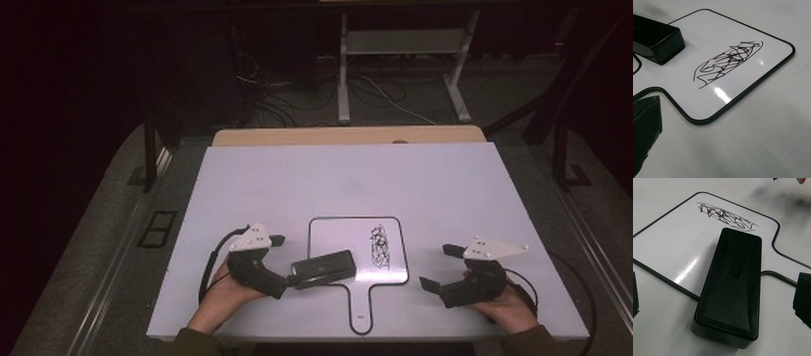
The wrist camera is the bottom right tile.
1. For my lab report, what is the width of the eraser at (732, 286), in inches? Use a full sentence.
The true width of the eraser at (732, 286) is 1.8 in.
